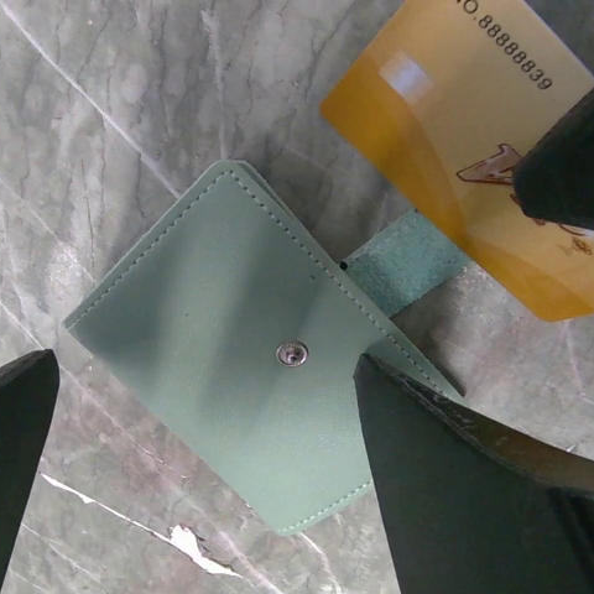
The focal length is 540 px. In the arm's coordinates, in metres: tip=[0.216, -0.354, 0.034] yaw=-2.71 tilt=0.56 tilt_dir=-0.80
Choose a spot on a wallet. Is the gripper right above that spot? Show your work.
Wallet: pixel (230, 324)
Where the gripper would land: (212, 351)
Error right in the image ≈ 0.006 m
Error up in the image ≈ 0.010 m
Image right, in the arm's axes = (cos(yaw), sin(yaw)) = (cos(-2.71), sin(-2.71)) = (-0.908, -0.418)
Image up, in the arm's axes = (-sin(yaw), cos(yaw)) = (0.418, -0.908)
Move = error right × image right + error up × image up = 0.006 × (-0.908, -0.418) + 0.010 × (0.418, -0.908) = (-0.001, -0.012) m
New position = tip + move = (0.216, -0.354) + (-0.001, -0.012) = (0.215, -0.366) m
Length of the move = √((-0.001)² + (-0.012)²) = 0.012 m
Lined up (within 0.02 m)? 0.012 < 0.02, so yes
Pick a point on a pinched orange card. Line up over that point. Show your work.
Pinched orange card: pixel (467, 79)
Where the gripper would land: (212, 351)
Error right in the image ≈ 0.058 m
Error up in the image ≈ 0.074 m
Image right, in the arm's axes = (cos(yaw), sin(yaw)) = (cos(-2.71), sin(-2.71)) = (-0.908, -0.418)
Image up, in the arm's axes = (-sin(yaw), cos(yaw)) = (0.418, -0.908)
Move = error right × image right + error up × image up = 0.058 × (-0.908, -0.418) + 0.074 × (0.418, -0.908) = (-0.022, -0.091) m
New position = tip + move = (0.216, -0.354) + (-0.022, -0.091) = (0.194, -0.445) m
Length of the move = √((-0.022)² + (-0.091)²) = 0.094 m
Lined up already (within 0.02 m)? 0.094 ≥ 0.02, so no
